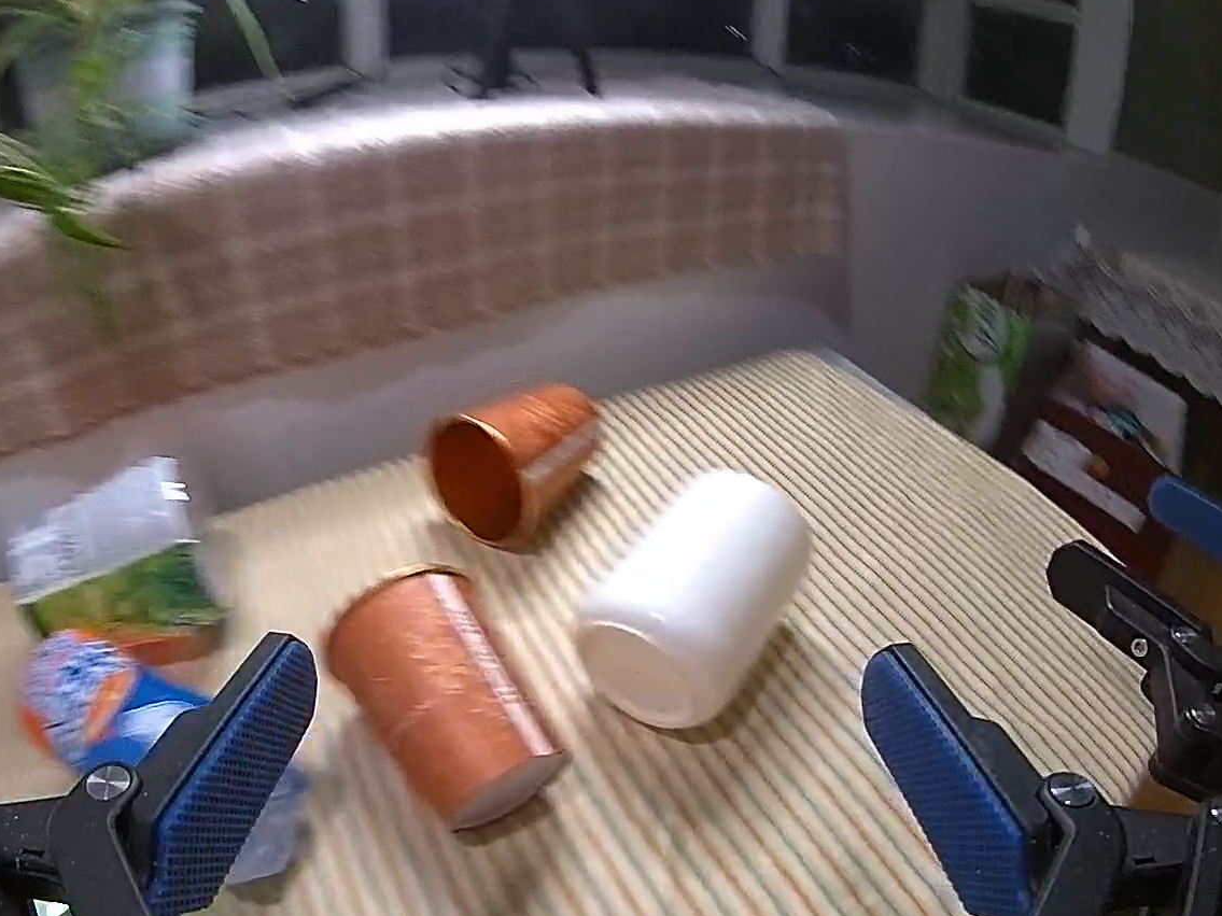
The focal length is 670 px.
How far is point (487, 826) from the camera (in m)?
0.221
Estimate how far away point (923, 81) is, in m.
1.518
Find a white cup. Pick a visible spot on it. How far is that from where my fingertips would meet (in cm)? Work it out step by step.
Where the fingertips would meet: at (581, 631), depth ≈ 13.1 cm
White cup: at (672, 633), depth ≈ 22.2 cm
Forward = object depth − fingertip depth = 22.2 − 13.1 = 9.1 cm
Right of the fingertips ≈ 3.1 cm
Down from the fingertips ≈ 2.5 cm
Distance = √(forward² + right² + down²) = √(9.1² + 3.1² + 2.5²) = 9.9 cm
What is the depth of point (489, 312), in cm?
42.9
